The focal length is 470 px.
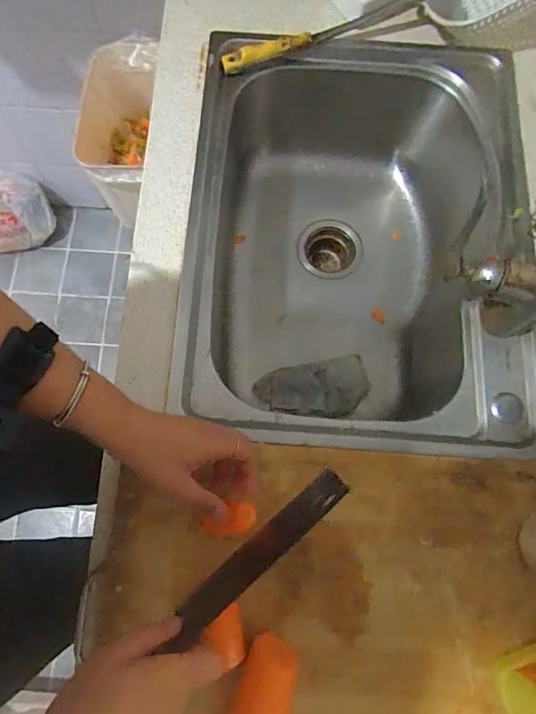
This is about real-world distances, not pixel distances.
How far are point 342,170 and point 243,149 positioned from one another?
0.585 feet

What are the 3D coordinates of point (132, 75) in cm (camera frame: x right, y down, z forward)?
(-24.1, -50.0, 81.8)

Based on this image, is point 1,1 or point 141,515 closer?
point 141,515

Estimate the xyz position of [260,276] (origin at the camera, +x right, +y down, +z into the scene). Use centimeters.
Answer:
(-1.3, -13.4, 78.6)

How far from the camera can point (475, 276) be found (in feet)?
1.621

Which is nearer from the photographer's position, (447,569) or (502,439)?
(447,569)

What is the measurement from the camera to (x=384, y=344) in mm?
764

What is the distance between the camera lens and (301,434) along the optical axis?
1.719ft

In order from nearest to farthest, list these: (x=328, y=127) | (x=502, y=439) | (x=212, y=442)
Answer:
(x=212, y=442), (x=502, y=439), (x=328, y=127)

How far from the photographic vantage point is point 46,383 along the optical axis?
13.53 inches

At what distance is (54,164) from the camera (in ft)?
4.145

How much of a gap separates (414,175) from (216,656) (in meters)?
0.761

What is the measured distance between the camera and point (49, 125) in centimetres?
113.6

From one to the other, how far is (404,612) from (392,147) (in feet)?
2.236

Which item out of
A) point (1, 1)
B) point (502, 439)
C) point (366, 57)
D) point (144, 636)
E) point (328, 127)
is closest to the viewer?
point (144, 636)

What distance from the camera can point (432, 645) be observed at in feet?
1.485

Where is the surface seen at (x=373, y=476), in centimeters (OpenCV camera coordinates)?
(10.9, 12.5, 49.6)

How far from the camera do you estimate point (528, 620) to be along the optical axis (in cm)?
46.1

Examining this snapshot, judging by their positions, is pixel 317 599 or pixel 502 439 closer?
pixel 317 599

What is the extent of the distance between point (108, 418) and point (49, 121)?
106.1 cm

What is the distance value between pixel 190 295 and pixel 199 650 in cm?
38.2

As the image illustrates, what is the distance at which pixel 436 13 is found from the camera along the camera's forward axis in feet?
2.122

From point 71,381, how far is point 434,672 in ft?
1.384
